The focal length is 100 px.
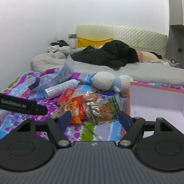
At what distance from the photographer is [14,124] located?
332 mm

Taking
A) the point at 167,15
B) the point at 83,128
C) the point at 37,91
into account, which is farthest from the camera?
the point at 167,15

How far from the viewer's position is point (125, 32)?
166.0 centimetres

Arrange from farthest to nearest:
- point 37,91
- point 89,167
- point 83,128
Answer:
point 37,91 → point 83,128 → point 89,167

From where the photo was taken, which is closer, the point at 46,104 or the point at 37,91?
the point at 46,104

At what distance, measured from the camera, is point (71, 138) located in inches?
12.64

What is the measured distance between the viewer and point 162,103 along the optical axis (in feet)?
1.445

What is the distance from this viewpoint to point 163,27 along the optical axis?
4.767 ft

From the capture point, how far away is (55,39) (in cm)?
191.3

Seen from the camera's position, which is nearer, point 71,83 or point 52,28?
point 71,83

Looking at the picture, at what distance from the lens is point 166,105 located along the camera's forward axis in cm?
43.8

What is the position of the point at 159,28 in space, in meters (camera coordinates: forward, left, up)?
(1.489, -1.356, 1.254)

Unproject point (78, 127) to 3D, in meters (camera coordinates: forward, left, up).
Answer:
(0.372, 0.050, -0.130)

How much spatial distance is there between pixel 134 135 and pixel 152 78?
702 millimetres

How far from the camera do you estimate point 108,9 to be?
155.6 centimetres

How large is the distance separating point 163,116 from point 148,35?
180.5cm

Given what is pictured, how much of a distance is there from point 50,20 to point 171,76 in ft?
6.941

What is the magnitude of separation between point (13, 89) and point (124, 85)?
69.3 cm

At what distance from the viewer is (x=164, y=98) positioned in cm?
42.6

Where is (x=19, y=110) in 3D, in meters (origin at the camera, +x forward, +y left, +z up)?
(0.111, 0.093, -0.024)

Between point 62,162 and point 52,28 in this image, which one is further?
point 52,28

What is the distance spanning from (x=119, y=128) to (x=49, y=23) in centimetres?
206.9

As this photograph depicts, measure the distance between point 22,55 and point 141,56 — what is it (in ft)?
5.171
